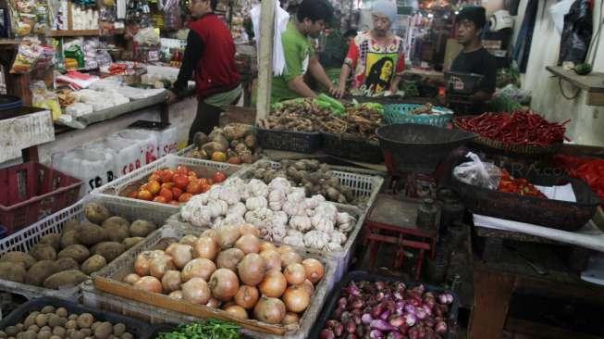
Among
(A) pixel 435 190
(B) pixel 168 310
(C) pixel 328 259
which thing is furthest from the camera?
(A) pixel 435 190

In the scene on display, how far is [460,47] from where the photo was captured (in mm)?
10391

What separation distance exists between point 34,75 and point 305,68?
269 cm

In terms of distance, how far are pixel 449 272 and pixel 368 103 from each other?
2.40 m

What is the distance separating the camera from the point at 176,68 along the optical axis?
7.16 meters

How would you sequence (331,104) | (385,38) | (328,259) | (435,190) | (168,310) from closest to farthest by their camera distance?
(168,310) → (328,259) → (435,190) → (331,104) → (385,38)

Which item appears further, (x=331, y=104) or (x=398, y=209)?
(x=331, y=104)

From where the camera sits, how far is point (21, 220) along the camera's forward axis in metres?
3.18

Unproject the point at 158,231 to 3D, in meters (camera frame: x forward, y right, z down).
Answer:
(2.62, -0.83, 0.35)

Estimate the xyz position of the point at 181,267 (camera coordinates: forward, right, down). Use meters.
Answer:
(2.22, -0.59, 0.47)

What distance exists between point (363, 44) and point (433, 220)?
153 inches

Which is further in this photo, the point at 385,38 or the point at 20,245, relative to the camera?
the point at 385,38

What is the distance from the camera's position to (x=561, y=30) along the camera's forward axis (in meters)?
5.91

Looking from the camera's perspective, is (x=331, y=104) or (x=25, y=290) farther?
(x=331, y=104)

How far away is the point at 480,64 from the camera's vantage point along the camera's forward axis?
558 cm

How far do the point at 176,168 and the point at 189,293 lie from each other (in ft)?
7.00

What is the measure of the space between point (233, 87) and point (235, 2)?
433cm

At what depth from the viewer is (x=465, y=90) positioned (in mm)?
5066

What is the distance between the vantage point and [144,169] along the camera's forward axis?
3.72m

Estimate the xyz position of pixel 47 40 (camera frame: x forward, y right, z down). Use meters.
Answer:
(4.12, -2.30, -1.17)

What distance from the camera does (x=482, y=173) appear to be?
2.52 m

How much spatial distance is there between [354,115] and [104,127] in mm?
2911

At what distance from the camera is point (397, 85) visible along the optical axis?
607 cm
